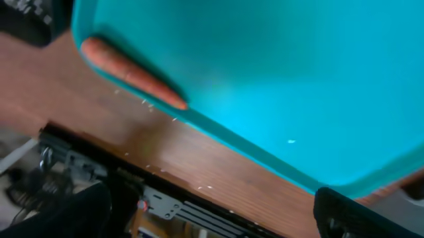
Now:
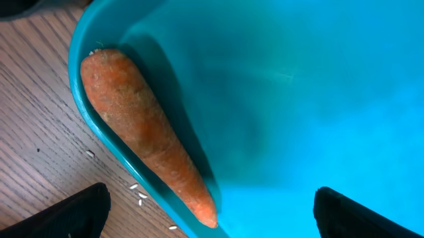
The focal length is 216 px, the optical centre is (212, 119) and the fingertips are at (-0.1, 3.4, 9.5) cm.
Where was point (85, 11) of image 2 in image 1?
[72, 24]
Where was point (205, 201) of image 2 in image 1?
[167, 93]
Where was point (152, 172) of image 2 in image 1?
[137, 87]
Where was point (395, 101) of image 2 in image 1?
out of view
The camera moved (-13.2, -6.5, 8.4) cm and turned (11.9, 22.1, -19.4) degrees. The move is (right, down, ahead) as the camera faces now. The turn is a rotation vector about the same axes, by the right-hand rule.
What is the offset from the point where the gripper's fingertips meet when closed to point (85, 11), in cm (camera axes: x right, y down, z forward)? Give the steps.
Match in image 1: (72, 24)
Lens distortion: small
With the camera's turn undone = (72, 24) rotated by (-11.9, -22.1, 19.4) degrees = (-13, -17)
Parallax in x = -13 − 85 = -98 px
Pixels from centre = -13 − 212 = -225 px
Depth = (focal length × move right − pixels from centre × move ahead) ÷ parallax = (216 × (-13.2) − (-225) × 8.4) ÷ (-98) = (-2851.2 − (-1890)) ÷ (-98) = -961.2 ÷ (-98) = 9.8 cm
Right of the camera = (x − centre x) × depth ÷ focal length = (85 − 212) × 9.8 ÷ 216 = -5.8 cm
Down from the camera = (y − centre y) × depth ÷ focal length = (11 − 119) × 9.8 ÷ 216 = -4.9 cm
Offset = (right, down, depth) − fingertips = (-5.8, -4.9, 9.8) − (-0.1, 3.4, 9.5) = (-5.7, -8.3, 0.3) cm
Between the fingers? no
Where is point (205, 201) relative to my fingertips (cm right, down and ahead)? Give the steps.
Match in image 1: (167, 93)
Lens distortion: small
With the camera's turn undone = (167, 93) rotated by (-11.9, -22.1, 19.4) degrees = (76, 106)
Parallax in x = 76 − 205 = -129 px
Pixels from centre = 76 − 212 = -136 px
Depth = (focal length × move right − pixels from centre × move ahead) ÷ parallax = (216 × (-13.2) − (-136) × 8.4) ÷ (-129) = (-2851.2 − (-1142.4)) ÷ (-129) = -1708.8 ÷ (-129) = 13.2 cm
Right of the camera = (x − centre x) × depth ÷ focal length = (205 − 212) × 13.2 ÷ 216 = -0.4 cm
Down from the camera = (y − centre y) × depth ÷ focal length = (201 − 119) × 13.2 ÷ 216 = 5.0 cm
Offset = (right, down, depth) − fingertips = (-0.4, 5.0, 13.2) − (-0.1, 3.4, 9.5) = (-0.3, 1.6, 3.7) cm
Between the fingers? no
